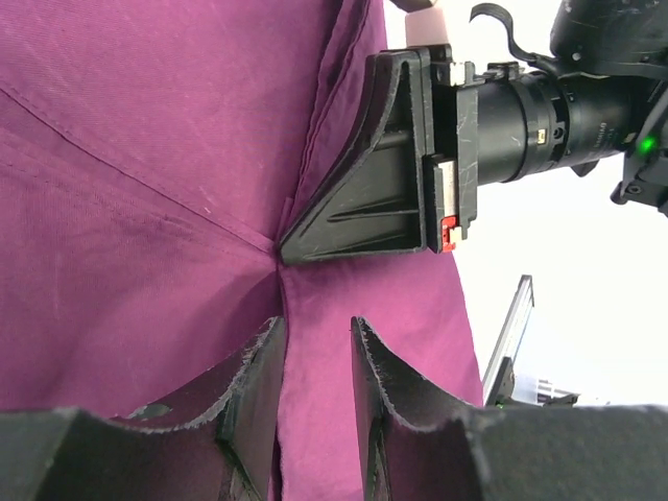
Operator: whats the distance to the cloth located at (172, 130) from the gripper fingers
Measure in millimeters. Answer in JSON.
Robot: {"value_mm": 110}
